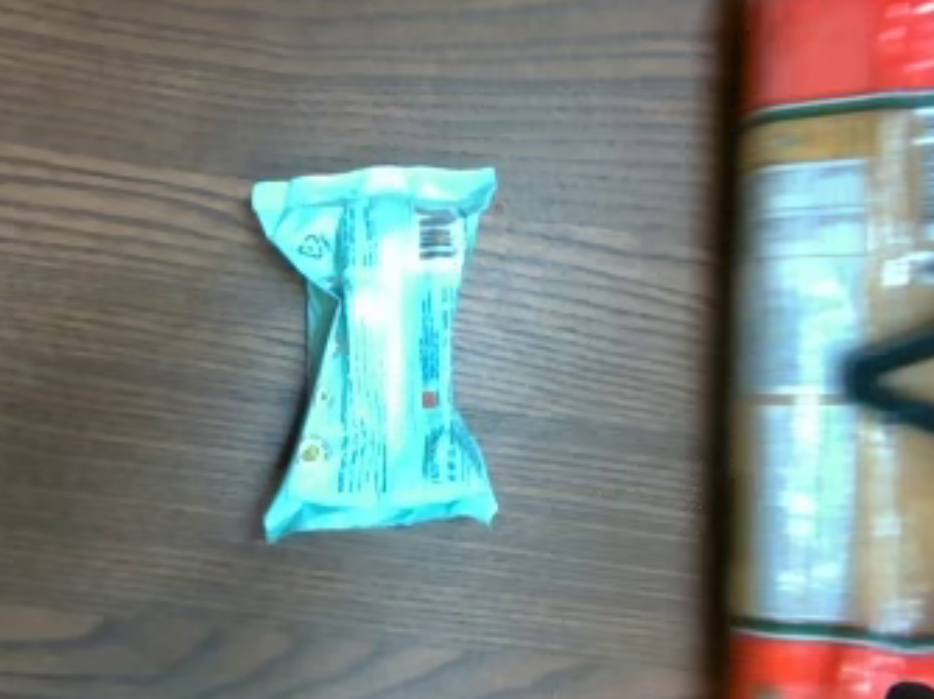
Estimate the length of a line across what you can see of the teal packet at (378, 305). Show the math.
Real size ≈ 12.3 cm
Endpoints: (373, 168), (386, 523)
Size in the image = √((386 - 373)² + (523 - 168)²) = 355 px
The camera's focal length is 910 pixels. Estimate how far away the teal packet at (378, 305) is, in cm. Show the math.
Distance from the camera = focal length · real size / size in the image = 910 · 12.3 / 355 = 31.5 cm
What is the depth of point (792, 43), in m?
0.321
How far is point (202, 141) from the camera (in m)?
0.327
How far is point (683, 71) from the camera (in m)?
0.348
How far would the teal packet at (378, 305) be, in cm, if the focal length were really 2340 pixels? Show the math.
Distance from the camera = focal length · real size / size in the image = 2340 · 12.3 / 355 = 81.1 cm
